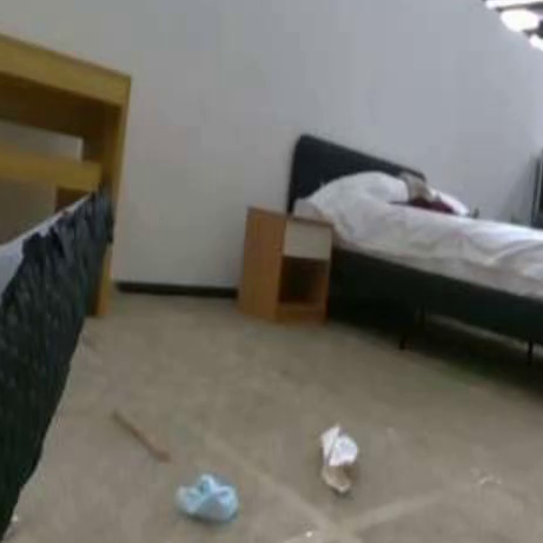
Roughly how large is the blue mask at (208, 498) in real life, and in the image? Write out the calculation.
True size ≈ 11.9 cm
Edges: (176, 498), (238, 498)
Size in pixels = 238 - 176 = 62 px
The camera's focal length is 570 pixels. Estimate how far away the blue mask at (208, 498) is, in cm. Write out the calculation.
Depth = focal length × true size / size in pixels = 570 × 11.9 / 62 = 109.4 cm
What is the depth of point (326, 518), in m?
1.169
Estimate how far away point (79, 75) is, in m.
2.265
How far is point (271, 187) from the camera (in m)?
3.508
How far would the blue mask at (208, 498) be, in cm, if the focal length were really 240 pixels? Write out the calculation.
Depth = focal length × true size / size in pixels = 240 × 11.9 / 62 = 46.1 cm
